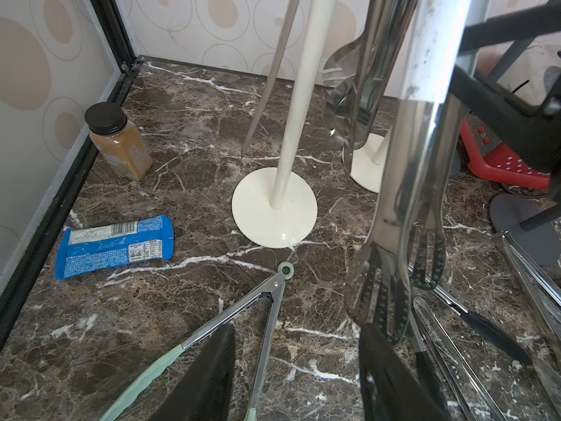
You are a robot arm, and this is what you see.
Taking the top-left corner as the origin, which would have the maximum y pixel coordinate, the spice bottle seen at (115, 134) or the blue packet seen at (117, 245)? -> the blue packet
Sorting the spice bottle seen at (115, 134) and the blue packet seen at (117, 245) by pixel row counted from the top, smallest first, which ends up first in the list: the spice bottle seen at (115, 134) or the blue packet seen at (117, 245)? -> the spice bottle
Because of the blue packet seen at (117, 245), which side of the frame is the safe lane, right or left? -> right
